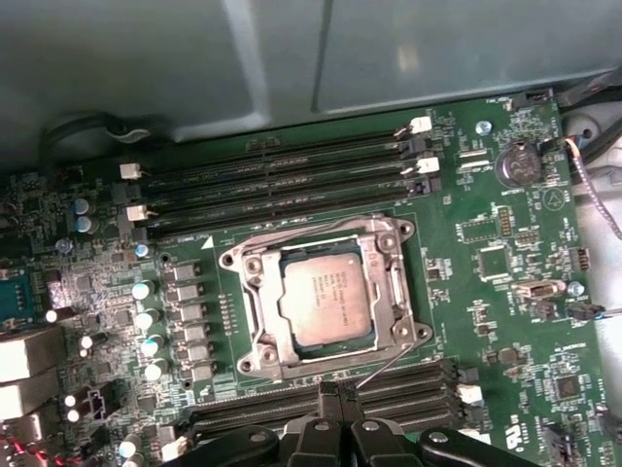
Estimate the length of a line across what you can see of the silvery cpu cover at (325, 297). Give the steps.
Real span: about 8.4 cm
Edges: (246, 311), (407, 284)
Span in the image = sqrt((407 - 246)^2 + (311 - 284)^2) = 163 px
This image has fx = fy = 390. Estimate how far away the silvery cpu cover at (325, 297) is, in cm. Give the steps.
Depth = focal length * real span / span in the image = 390 * 8.4 / 163 = 20.1 cm
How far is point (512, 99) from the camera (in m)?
0.207
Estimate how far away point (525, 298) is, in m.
0.206
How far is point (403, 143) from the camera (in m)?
0.199
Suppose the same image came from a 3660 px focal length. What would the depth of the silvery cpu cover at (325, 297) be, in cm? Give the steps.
Depth = focal length * real span / span in the image = 3660 * 8.4 / 163 = 188.6 cm
